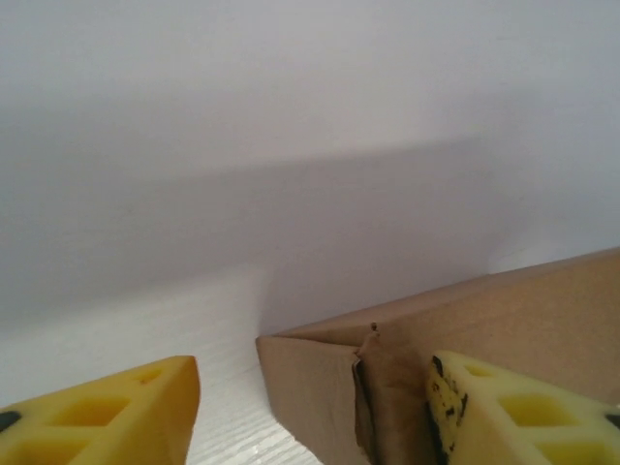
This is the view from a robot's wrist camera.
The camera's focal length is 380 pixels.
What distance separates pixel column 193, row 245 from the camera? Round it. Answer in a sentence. It's about 17 cm away.
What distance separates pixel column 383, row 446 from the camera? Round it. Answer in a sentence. It's about 9 cm away.
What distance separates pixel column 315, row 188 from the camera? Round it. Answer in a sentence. It's about 20 cm away.
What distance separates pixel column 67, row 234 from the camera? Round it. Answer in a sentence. It's about 15 cm away.
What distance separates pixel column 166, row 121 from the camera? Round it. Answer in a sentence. It's about 17 cm away.
